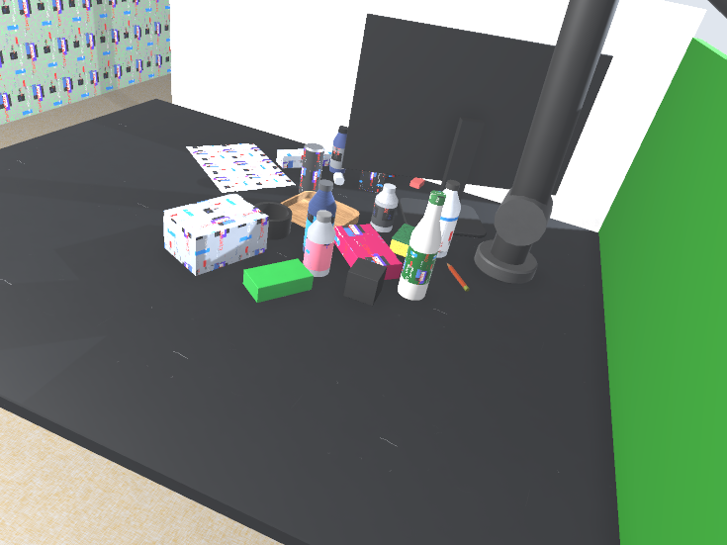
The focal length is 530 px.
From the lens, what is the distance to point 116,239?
3.583 feet

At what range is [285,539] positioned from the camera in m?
0.661

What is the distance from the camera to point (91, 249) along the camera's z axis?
104.9 cm

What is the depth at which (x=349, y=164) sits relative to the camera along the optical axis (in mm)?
1322

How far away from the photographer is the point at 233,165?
1486 millimetres

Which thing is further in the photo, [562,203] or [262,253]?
[562,203]

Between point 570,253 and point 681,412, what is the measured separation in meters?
0.767

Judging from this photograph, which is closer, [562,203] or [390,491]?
[390,491]

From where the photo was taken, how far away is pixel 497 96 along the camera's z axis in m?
1.256

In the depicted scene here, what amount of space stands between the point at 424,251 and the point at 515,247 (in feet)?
0.915

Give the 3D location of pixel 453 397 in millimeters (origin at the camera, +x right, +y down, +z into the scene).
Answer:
(151, 208, 893)

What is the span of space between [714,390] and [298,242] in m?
0.833

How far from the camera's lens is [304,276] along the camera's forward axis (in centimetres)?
104.2

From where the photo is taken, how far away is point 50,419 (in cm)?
72.1

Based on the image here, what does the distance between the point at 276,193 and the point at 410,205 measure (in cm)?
36.5

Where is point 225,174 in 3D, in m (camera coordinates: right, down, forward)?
(-0.376, -0.266, 1.430)

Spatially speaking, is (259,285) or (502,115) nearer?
(259,285)

